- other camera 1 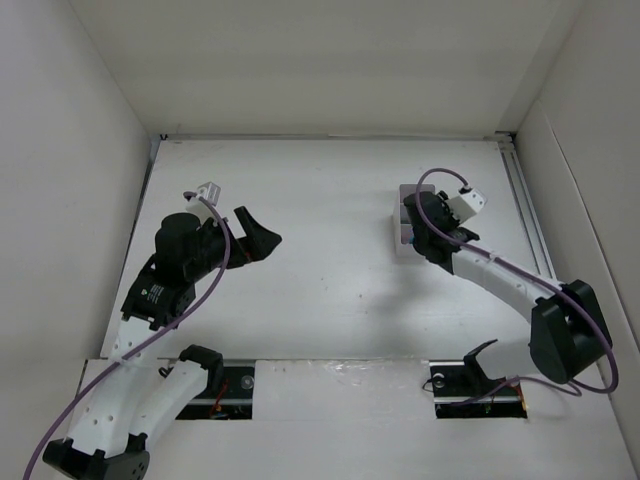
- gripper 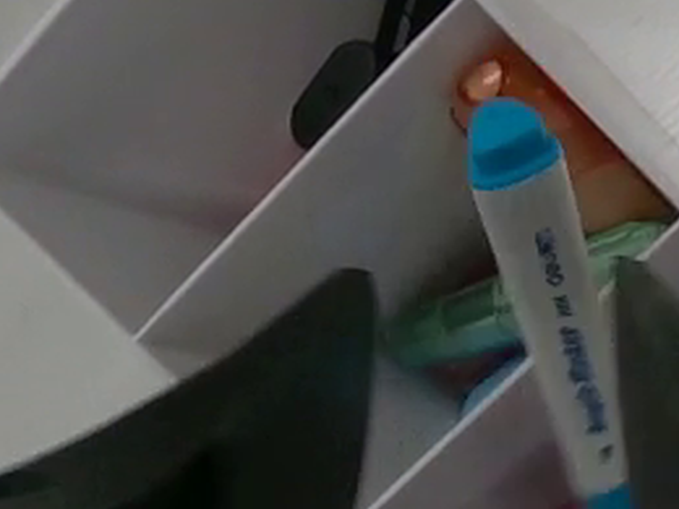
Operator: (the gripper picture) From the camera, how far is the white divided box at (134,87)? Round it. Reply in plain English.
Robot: The depth of the white divided box at (134,87) is 22 centimeters.
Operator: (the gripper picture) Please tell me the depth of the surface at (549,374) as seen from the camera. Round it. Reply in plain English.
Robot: The camera is separated from the surface at (549,374) by 18 centimeters.
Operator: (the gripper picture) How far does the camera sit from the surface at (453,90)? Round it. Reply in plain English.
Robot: The surface at (453,90) is at a depth of 19 centimeters.
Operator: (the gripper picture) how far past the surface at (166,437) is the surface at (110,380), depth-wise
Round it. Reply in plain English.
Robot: Depth-wise, the surface at (110,380) exceeds the surface at (166,437) by 27 centimeters.
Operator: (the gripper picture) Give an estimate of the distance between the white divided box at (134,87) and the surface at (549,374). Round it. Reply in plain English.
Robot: The distance from the white divided box at (134,87) to the surface at (549,374) is 10 centimeters.
